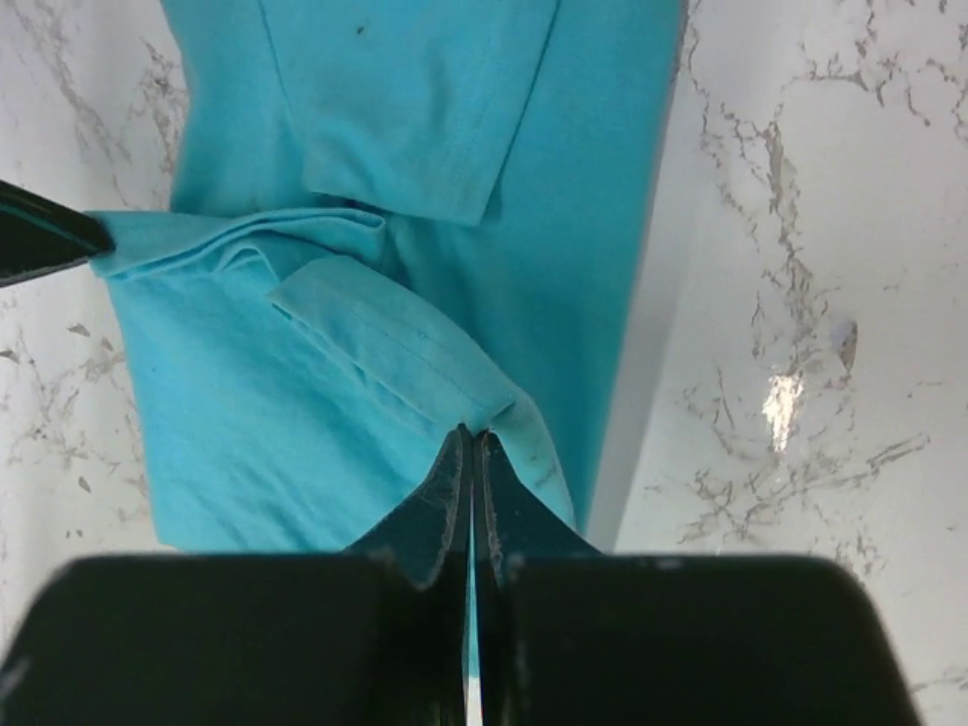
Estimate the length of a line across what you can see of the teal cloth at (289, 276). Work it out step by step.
Physical size ≈ 19.8 cm
Edges: (103, 276), (632, 276)
Size in pixels = 632 - 103 = 529 px
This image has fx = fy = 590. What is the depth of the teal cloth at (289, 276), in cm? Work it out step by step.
Depth = focal length · physical size / size in pixels = 590 · 19.8 / 529 = 22.1 cm
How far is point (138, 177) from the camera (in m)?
0.283
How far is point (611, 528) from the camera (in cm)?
22.8
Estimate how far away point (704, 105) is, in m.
0.191
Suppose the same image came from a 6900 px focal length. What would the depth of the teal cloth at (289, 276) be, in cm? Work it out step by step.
Depth = focal length · physical size / size in pixels = 6900 · 19.8 / 529 = 258.3 cm
